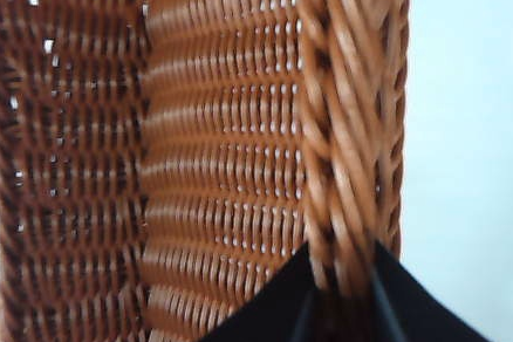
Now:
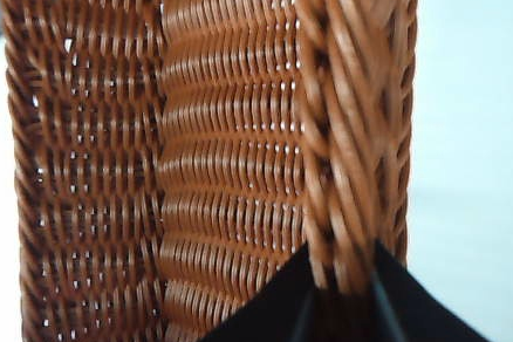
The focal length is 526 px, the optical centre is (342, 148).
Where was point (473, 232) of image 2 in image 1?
hidden
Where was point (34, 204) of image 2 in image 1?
moved
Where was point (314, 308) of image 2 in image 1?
on the gripper
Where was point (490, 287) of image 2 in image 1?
[408, 238]
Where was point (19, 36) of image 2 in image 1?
moved
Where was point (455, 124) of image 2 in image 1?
hidden
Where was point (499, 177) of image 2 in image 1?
[424, 136]
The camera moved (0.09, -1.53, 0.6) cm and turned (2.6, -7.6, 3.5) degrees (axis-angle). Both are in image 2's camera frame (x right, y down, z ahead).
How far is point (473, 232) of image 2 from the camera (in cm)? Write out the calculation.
Same point in image 1: hidden, so can't triangulate
Depth by eye ≈ 32.3 cm
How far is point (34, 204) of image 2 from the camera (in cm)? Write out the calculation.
Same point in image 1: it moved, so can't triangulate
Depth by eye ≈ 22.2 cm
